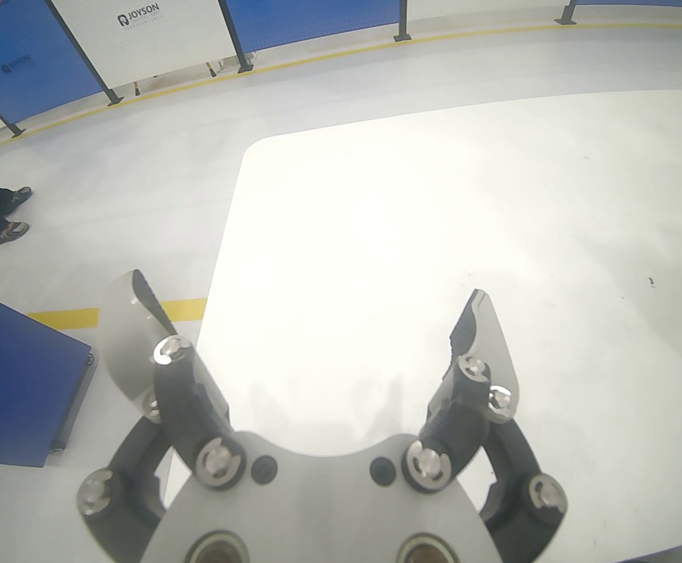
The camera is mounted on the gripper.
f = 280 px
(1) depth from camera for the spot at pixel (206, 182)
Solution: 1.573m
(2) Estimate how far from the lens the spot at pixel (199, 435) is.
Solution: 0.069m
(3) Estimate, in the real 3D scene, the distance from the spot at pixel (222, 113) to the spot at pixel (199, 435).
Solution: 2.555m
